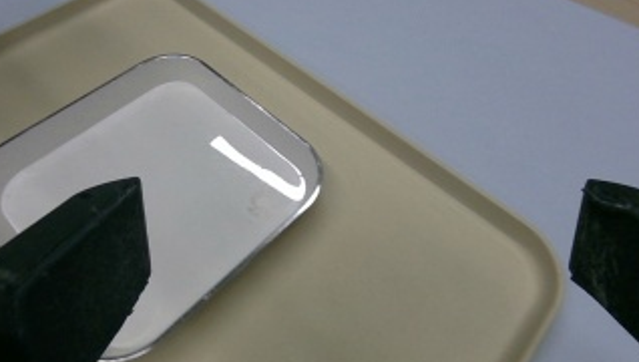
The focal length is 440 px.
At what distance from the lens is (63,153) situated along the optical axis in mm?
262

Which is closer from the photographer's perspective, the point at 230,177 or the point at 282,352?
the point at 282,352

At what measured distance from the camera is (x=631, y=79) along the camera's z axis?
0.313 m

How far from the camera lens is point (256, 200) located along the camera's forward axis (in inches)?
9.81

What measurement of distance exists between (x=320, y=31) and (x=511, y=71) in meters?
0.145

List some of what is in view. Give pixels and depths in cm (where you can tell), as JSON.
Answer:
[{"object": "dish", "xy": [149, 188]}, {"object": "tray", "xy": [398, 288], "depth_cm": 22.4}]

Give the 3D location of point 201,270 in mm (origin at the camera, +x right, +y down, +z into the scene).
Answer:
(-60, 46, 226)

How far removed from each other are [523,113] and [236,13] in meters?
0.227

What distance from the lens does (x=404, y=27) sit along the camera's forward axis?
0.338m

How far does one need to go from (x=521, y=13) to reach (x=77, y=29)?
1.145 ft

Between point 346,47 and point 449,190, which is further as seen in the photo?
point 346,47

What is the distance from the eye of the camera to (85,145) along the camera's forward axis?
26.5 cm

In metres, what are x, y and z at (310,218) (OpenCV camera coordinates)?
(-0.005, 0.020, 0.244)

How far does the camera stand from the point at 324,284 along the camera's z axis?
0.224 m

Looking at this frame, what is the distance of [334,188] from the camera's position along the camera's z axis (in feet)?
0.835

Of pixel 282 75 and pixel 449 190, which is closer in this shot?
pixel 449 190

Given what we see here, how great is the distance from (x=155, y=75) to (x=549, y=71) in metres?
0.282

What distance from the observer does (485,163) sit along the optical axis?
0.269m
